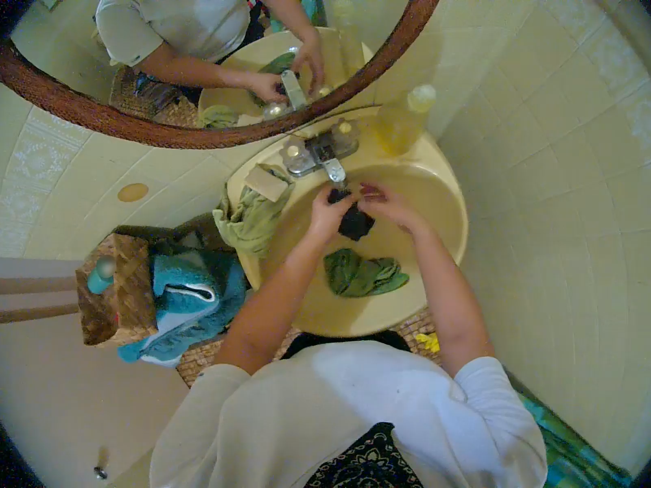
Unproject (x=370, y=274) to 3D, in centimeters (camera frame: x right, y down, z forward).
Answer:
(9.9, 6.7, 53.9)

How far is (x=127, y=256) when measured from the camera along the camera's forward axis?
1.424ft

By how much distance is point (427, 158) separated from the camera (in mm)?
474

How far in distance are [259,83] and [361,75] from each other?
25.8cm

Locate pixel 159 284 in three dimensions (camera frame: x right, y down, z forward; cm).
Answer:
(-39.3, 9.9, 49.0)

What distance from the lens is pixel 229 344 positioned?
34.9cm

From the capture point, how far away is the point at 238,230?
0.43 meters

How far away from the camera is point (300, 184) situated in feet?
1.59

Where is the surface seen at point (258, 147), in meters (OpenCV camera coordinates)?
(-0.134, -0.189, 0.452)

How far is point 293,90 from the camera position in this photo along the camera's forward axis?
0.43m

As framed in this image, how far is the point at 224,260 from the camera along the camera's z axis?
2.084 feet

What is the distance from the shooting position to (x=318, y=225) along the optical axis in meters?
0.43

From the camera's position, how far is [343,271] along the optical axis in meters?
0.56
